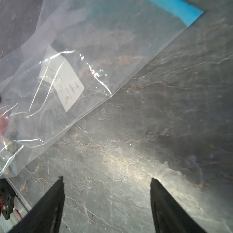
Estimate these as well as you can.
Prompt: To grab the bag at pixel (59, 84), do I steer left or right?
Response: left

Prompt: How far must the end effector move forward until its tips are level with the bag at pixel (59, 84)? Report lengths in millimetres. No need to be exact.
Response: 169

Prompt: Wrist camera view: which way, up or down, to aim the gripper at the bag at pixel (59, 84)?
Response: up

